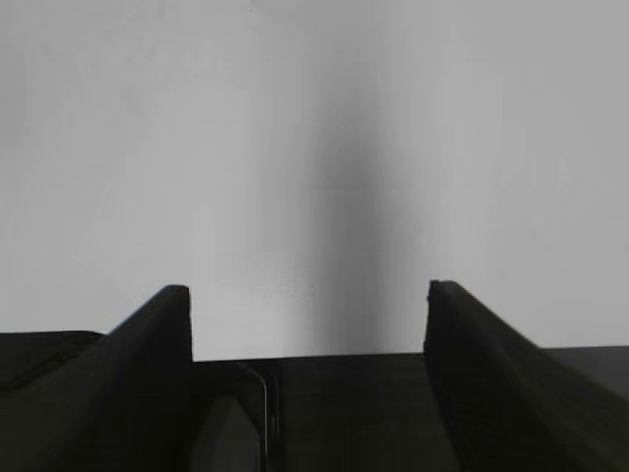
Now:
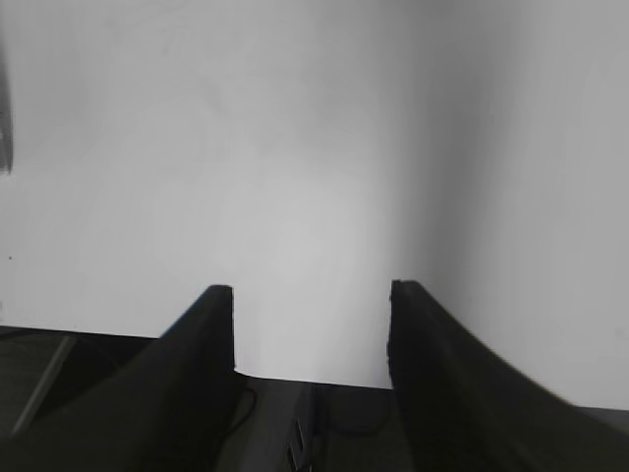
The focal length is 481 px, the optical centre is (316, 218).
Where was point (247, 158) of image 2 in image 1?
[159, 146]
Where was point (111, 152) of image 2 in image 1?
[29, 150]
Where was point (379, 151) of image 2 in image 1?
[278, 131]
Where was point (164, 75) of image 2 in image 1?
[83, 79]
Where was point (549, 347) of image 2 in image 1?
hidden
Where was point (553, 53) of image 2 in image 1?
[404, 46]
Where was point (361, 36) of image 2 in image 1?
[253, 41]
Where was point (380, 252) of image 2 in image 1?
[288, 222]
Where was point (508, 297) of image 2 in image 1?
[408, 253]
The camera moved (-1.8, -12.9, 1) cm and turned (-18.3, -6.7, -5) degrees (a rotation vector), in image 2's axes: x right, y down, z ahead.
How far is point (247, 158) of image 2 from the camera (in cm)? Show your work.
Match in image 1: (159, 146)
Lens distortion: small
Corrected for the turn = (159, 146) rotated by (18.3, 6.7, 5) degrees = (220, -33)
Disparity in y = -33 − 158 = -191 px
Pixels from centre = -33 − 218 = -251 px
Depth = (focal length × move down − pixels from centre × move ahead) ÷ disparity = (481 × (-12.9) − (-251) × 1) ÷ (-191) = (-6204.9 − (-251)) ÷ (-191) = -5953.9 ÷ (-191) = 31.2 cm
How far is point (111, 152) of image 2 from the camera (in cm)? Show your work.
Match in image 1: (29, 150)
Lens distortion: small
Corrected for the turn = (29, 150) rotated by (18.3, 6.7, 5) degrees = (89, -35)
Disparity in y = -35 − 152 = -187 px
Pixels from centre = -35 − 218 = -253 px
Depth = (focal length × move down − pixels from centre × move ahead) ÷ disparity = (481 × (-12.9) − (-253) × 1) ÷ (-187) = (-6204.9 − (-253)) ÷ (-187) = -5951.9 ÷ (-187) = 31.8 cm
